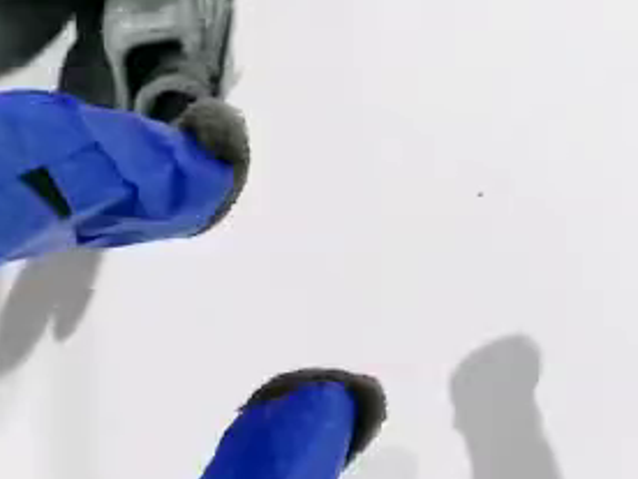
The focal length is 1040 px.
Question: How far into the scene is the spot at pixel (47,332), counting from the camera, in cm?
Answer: 36.4 cm.

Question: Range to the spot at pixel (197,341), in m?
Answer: 0.262 m.

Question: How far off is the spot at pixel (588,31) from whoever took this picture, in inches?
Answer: 6.5 in.

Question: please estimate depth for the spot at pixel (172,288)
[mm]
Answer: 286 mm.

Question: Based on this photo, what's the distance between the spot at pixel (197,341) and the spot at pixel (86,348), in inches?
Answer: 3.0 in.

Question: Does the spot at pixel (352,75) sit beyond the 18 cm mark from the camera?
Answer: Yes.

